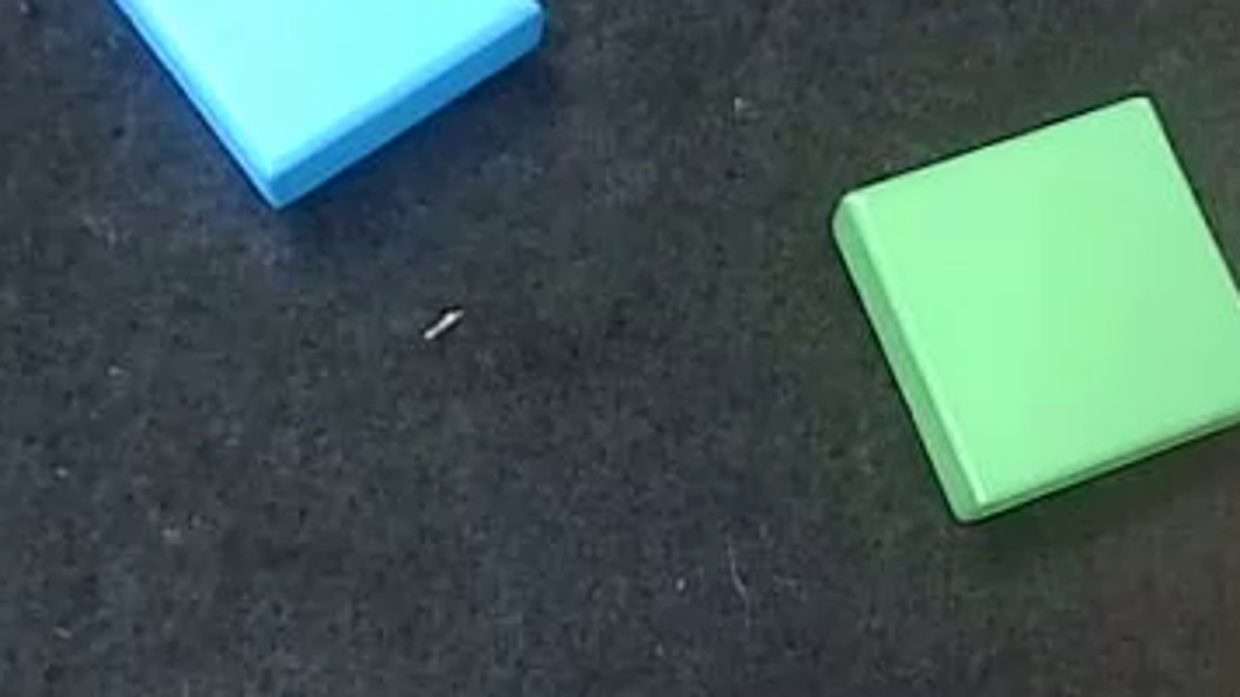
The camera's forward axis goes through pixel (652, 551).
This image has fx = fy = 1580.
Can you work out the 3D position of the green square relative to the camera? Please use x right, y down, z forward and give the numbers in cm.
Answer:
[4.2, -2.6, 16.1]
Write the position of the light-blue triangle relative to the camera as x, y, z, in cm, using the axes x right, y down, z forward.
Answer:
[-3.5, -5.1, 16.2]
